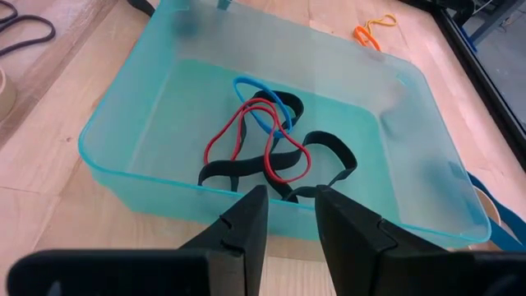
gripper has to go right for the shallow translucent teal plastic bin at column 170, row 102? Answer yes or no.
no
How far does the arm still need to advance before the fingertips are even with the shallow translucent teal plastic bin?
about 5.6 inches
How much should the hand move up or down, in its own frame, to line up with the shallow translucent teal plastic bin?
0.5 inches up
